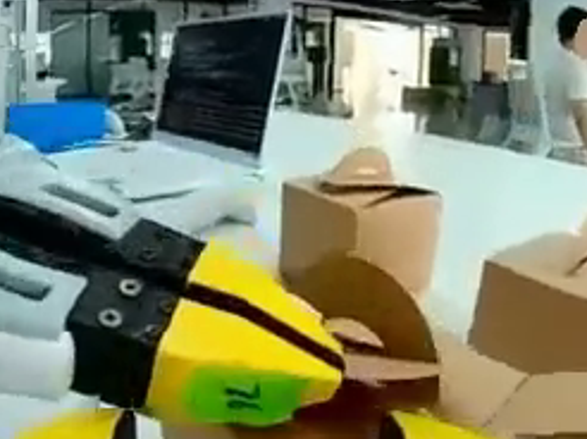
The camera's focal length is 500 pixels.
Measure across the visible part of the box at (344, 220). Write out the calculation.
Physical size ≈ 12.7 cm
Edge pixels: (282, 219), (437, 222)
Apparent size = sqrt((437 - 282)^2 + (222 - 219)^2) = 155 px
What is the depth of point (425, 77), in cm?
521.1
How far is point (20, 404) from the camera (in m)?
0.243
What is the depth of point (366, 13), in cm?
519.9
